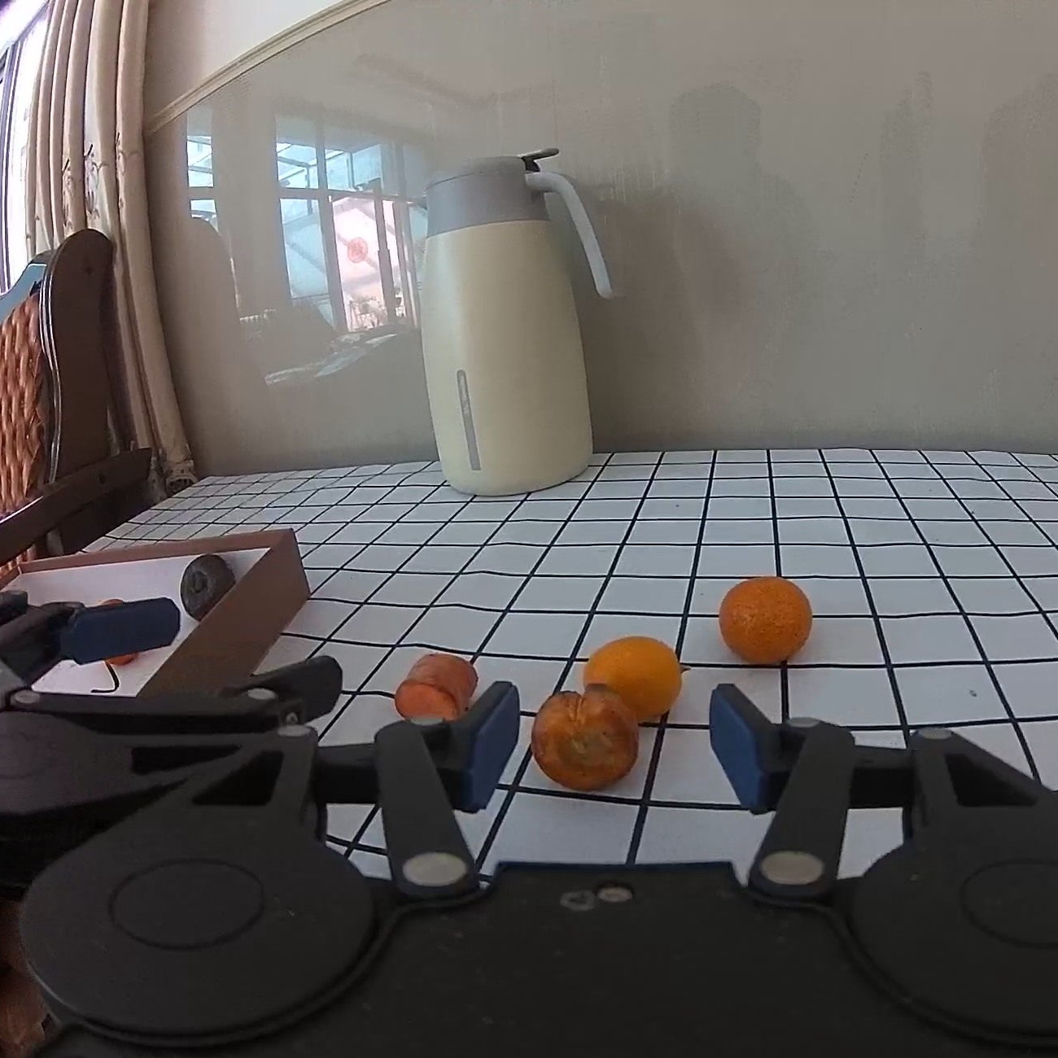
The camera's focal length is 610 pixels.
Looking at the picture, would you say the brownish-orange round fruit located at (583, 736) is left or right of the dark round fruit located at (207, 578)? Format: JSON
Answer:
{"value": "right"}
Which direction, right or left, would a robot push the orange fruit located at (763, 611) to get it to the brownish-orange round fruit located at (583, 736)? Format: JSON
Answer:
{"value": "left"}
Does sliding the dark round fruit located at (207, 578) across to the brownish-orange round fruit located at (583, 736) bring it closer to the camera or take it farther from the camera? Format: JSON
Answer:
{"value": "closer"}
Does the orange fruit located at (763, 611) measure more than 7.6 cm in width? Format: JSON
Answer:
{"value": false}
